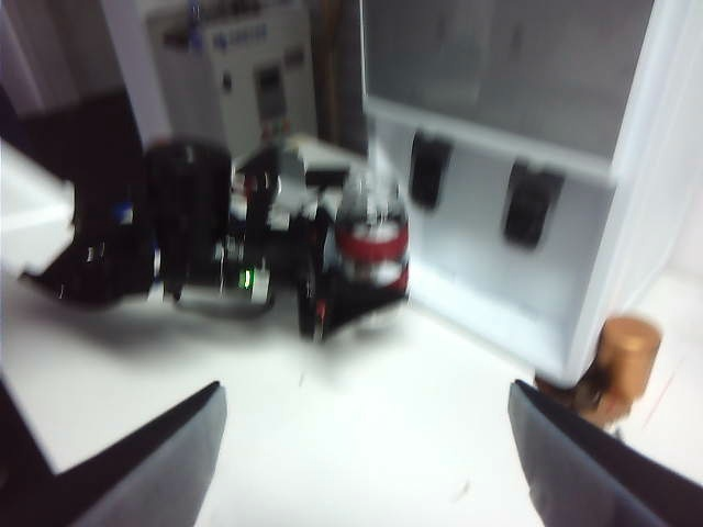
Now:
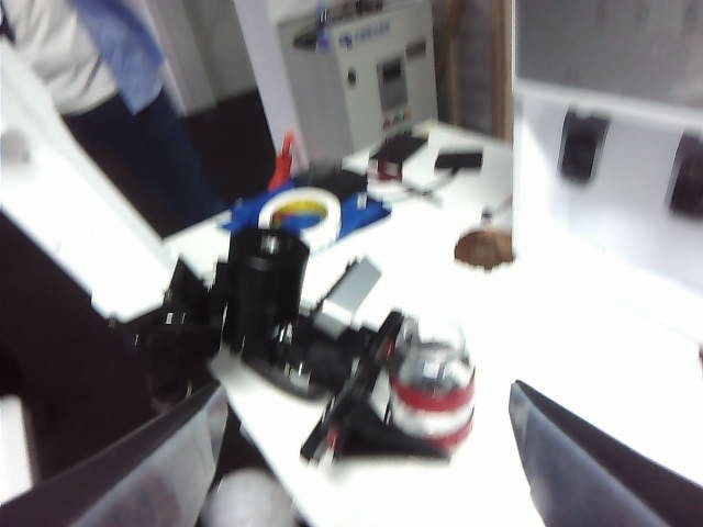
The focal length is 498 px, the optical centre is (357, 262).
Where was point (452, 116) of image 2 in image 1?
[331, 132]
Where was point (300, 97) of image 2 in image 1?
[171, 98]
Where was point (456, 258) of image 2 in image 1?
hidden
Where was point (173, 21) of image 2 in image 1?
[30, 6]
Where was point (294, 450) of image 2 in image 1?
hidden
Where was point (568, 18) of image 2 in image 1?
[410, 39]
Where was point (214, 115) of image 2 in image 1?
[76, 112]
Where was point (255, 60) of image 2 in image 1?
[121, 56]
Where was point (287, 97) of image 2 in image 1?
[157, 97]
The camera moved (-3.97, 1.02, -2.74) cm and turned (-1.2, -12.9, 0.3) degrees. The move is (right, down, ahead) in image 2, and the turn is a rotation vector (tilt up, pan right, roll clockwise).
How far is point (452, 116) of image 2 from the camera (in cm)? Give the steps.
In image 1: (331, 132)
Lens distortion: small
Without the rotation = (331, 132) rotated by (1.2, 12.9, -0.3) degrees = (443, 119)
Parallax in x = 443 - 452 = -9 px, too small to triangulate
Depth ~ 244.4 cm
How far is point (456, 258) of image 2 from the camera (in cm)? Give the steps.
In image 1: hidden, so can't triangulate
Depth ~ 62.9 cm
